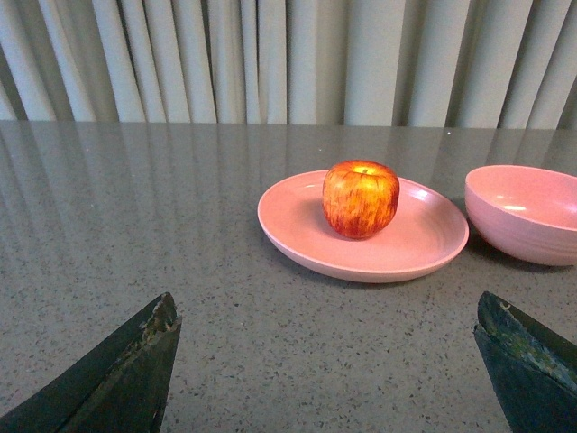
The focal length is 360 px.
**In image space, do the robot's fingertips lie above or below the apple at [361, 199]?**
In the image, the robot's fingertips are below the apple at [361, 199].

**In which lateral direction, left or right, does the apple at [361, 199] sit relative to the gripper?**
The apple at [361, 199] is positioned to the gripper's right.

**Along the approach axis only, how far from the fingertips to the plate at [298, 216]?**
Along the tool axis, the plate at [298, 216] sits beyond the tool tip by 24.5cm.

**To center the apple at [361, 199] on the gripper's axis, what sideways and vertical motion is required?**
The alignment correction needed for the apple at [361, 199] in the gripper frame is 5.3cm right and 6.6cm down.

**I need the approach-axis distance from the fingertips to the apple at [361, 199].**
Along the gripper's pointing direction, the apple at [361, 199] lies ahead of the fingertips by 19.4cm.

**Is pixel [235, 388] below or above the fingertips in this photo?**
Pixel [235, 388] appears below the fingertips in the photo.

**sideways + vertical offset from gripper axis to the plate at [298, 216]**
Aligning the claw with the plate at [298, 216] in the gripper frame takes 0.2cm right and 11.1cm down.

